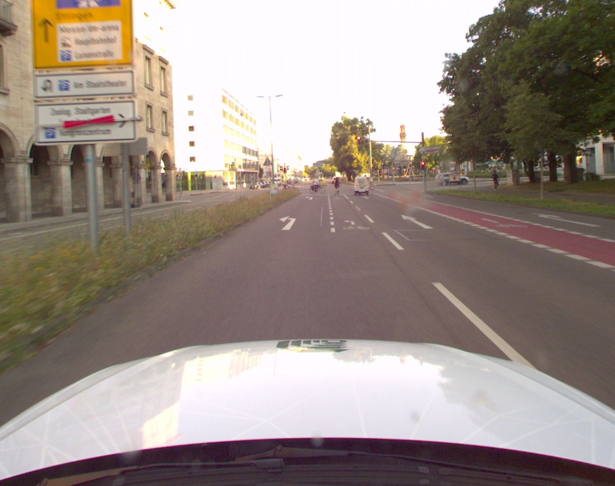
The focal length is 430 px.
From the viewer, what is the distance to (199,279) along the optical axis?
6862mm

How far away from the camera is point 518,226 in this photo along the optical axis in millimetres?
12954

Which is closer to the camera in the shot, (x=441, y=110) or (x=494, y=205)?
(x=494, y=205)

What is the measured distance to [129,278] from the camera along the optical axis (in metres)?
6.58

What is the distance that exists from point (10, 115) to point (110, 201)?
57.0 feet

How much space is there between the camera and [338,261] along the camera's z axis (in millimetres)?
8170

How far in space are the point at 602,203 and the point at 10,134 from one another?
2849cm

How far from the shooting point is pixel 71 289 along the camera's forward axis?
541 cm

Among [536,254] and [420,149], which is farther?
[420,149]

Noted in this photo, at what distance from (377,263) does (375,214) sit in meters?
10.3

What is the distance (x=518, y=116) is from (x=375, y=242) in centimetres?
1577

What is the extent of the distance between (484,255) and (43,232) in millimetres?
17306

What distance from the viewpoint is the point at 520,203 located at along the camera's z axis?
71.8 feet

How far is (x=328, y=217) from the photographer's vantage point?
16.9 metres

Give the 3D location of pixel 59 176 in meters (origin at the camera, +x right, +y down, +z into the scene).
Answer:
(-14.67, -3.93, 25.15)

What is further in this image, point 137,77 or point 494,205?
point 494,205

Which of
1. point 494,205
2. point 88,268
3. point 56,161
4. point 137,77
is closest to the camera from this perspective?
point 88,268

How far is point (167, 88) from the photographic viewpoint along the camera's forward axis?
41242 mm

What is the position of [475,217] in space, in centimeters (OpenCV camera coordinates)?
(628, -99, 1605)

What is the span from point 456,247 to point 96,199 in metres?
26.6

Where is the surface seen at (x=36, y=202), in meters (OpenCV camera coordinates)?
(-17.77, -2.66, 28.07)

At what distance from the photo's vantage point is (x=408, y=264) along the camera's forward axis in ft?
25.6

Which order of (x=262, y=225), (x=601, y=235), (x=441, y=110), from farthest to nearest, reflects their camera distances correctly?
(x=441, y=110)
(x=262, y=225)
(x=601, y=235)
